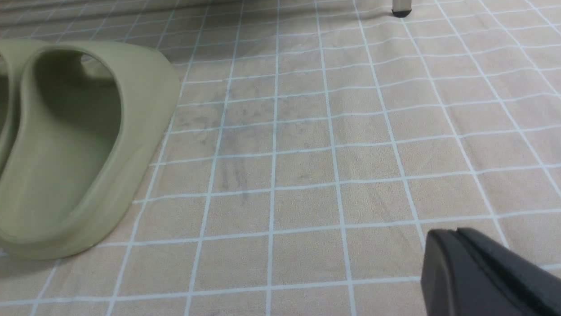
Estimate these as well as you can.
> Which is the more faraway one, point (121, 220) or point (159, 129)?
point (159, 129)
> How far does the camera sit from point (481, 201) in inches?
9.7 inches
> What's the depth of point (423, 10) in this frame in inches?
16.6 inches
